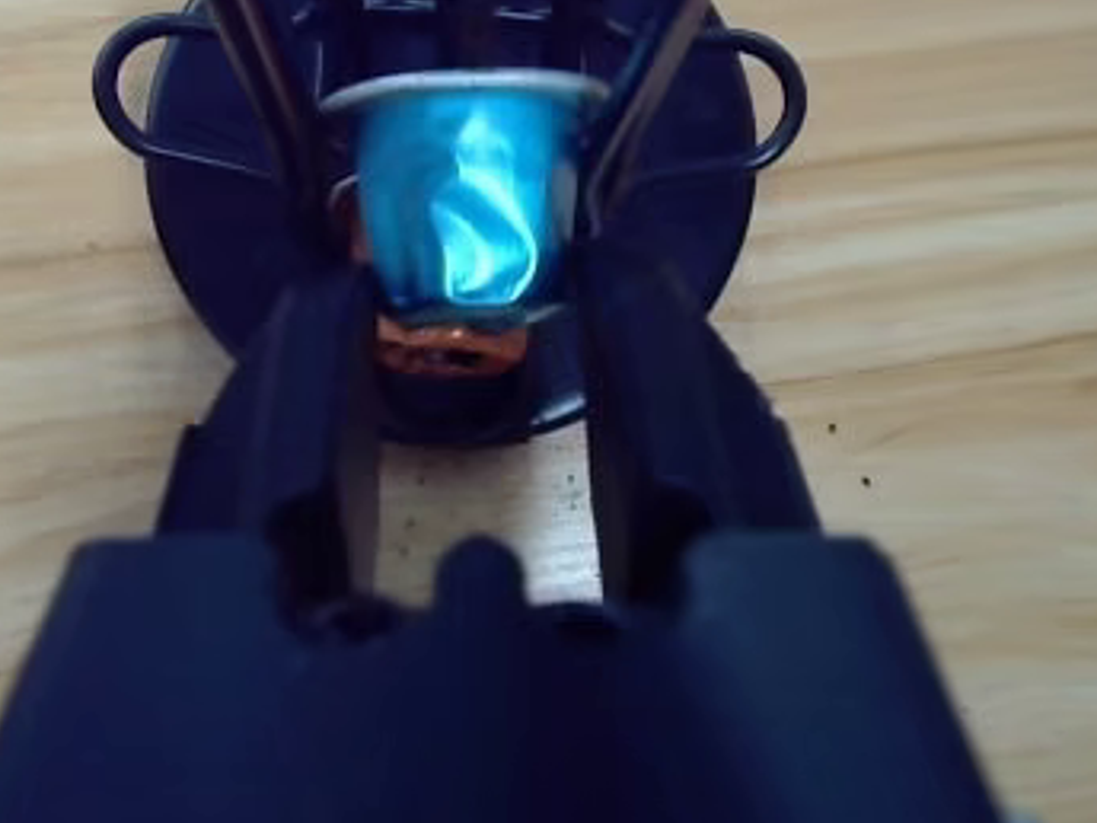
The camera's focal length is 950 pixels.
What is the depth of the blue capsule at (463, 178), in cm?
10.3
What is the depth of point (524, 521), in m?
0.167
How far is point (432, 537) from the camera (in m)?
0.166
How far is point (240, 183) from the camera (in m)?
0.167
